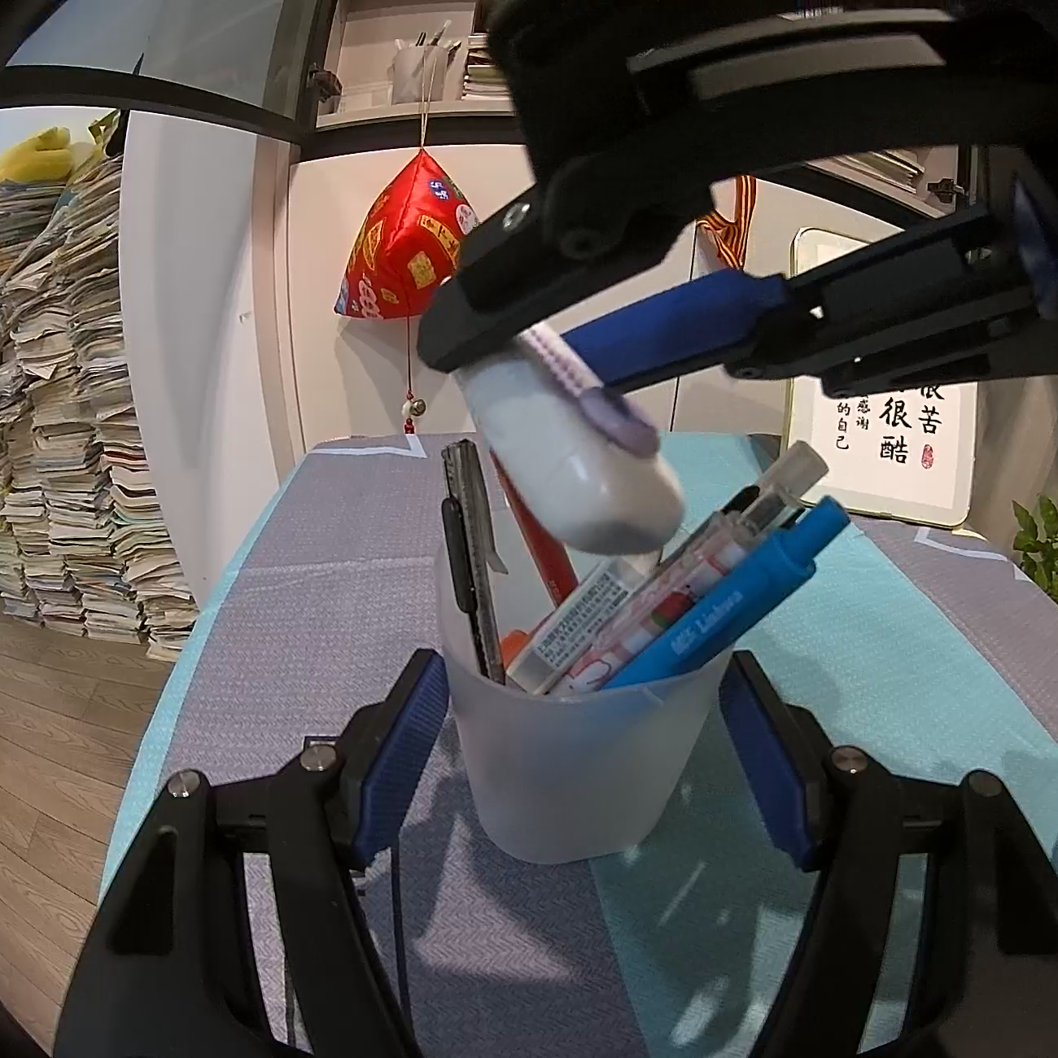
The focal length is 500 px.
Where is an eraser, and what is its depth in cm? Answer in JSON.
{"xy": [579, 473], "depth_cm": 6.8}
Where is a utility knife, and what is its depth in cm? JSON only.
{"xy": [469, 554], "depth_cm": 10.5}
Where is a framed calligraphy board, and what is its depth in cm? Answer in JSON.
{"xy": [885, 432], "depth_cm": 34.8}
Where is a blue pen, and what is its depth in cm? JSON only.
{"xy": [726, 611], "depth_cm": 8.4}
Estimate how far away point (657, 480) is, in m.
0.074
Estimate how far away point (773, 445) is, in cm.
46.3
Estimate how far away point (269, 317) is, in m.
0.480
